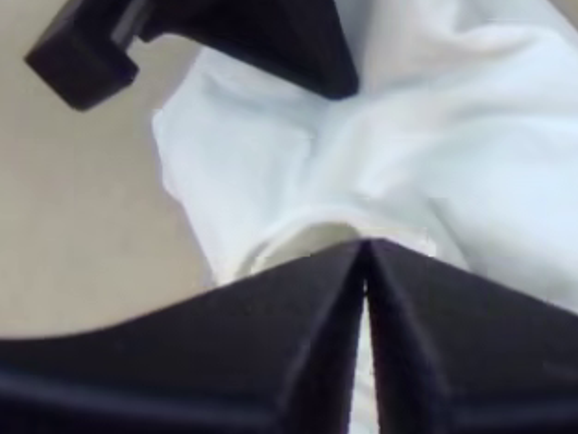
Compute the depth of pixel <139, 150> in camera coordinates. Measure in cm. Pixel <139, 150> lies at roughly 30.3 cm from the camera.
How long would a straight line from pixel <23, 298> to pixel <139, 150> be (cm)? Measured in 3D, the distance from pixel <23, 298> to pixel <139, 150> is 10.8 cm.
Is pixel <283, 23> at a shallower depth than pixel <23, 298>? Yes
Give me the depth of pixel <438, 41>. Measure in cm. From where the picture was taken, pixel <438, 41> is about 18.6 cm away.
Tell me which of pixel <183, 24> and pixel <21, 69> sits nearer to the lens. Of pixel <183, 24> and pixel <21, 69>, nearest the camera position is pixel <183, 24>.
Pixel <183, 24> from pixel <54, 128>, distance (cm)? Pixel <54, 128> lies at a distance from pixel <183, 24> of about 14.7 cm.
